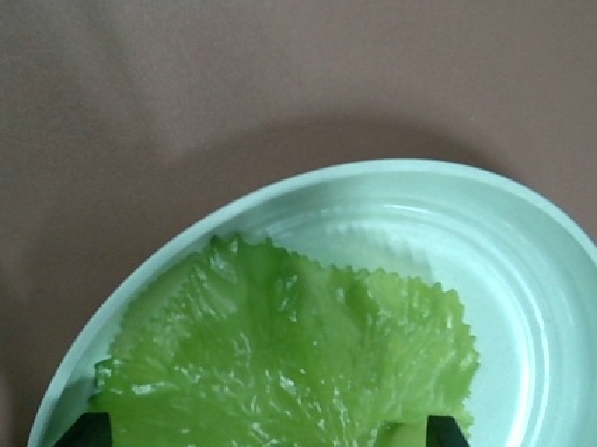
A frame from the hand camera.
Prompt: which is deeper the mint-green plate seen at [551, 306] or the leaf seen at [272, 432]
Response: I think the mint-green plate.

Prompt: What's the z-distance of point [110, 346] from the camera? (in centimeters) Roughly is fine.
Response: Maybe 15 cm.

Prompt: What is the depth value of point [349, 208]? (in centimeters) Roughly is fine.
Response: Its depth is about 16 cm.

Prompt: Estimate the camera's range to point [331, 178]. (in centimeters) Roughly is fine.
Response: Point [331, 178] sits about 14 cm away.

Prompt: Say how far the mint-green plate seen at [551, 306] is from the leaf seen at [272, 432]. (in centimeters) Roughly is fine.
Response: I'd say 10 cm.

